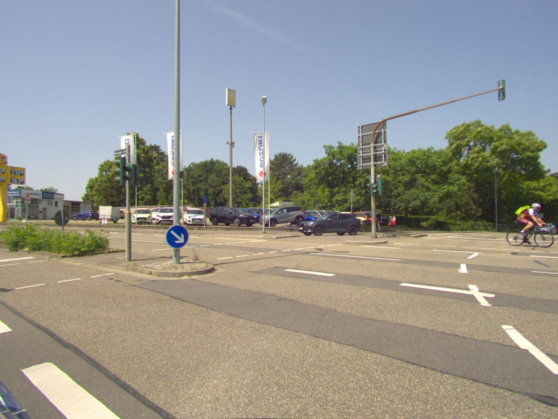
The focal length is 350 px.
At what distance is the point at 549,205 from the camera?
69.8m

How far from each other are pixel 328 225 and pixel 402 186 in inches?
564

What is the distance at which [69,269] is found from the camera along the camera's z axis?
9.18m

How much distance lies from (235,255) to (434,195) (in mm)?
30771

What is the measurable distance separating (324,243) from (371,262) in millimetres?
6369

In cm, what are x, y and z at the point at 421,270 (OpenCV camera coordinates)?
(348, 145, 865)

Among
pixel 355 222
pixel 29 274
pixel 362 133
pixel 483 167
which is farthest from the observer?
pixel 483 167

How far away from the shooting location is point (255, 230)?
92.4 feet

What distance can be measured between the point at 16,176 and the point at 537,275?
5109cm

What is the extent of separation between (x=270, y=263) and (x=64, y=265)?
5950 mm

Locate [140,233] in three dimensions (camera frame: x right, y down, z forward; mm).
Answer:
(-10615, 1767, 26222)

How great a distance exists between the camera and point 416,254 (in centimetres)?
1185

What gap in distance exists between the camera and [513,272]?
8311mm

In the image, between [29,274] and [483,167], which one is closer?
[29,274]

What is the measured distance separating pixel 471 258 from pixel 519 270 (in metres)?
2.06

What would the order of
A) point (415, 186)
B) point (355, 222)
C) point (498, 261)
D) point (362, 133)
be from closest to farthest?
point (498, 261) → point (362, 133) → point (355, 222) → point (415, 186)

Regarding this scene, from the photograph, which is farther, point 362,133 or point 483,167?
point 483,167

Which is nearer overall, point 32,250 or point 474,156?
point 32,250

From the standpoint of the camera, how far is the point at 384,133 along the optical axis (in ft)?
61.7

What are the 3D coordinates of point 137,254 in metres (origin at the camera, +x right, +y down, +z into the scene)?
(-5.10, 1.58, 12.33)

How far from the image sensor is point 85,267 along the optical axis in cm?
960

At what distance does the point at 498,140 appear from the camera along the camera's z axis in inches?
1982

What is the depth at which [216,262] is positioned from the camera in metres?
10.4
